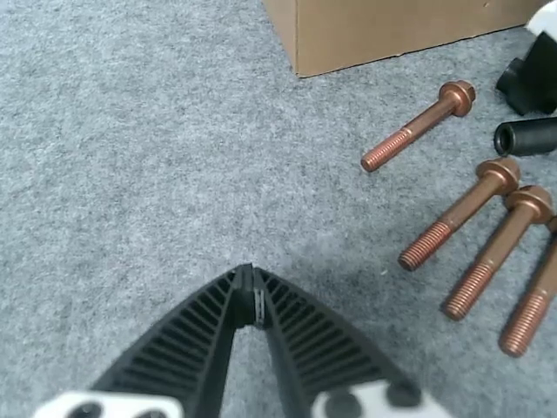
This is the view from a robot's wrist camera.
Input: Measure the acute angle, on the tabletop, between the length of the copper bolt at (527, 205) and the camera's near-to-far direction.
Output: Around 52 deg
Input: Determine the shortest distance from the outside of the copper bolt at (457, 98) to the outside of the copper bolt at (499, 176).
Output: Around 30 mm
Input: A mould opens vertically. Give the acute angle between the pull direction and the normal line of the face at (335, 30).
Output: Around 89 deg
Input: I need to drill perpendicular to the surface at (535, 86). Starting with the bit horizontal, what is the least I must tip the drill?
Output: Around 8 deg
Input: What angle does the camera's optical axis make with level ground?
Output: Around 61 deg
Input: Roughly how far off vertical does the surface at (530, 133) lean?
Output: Around 84 deg
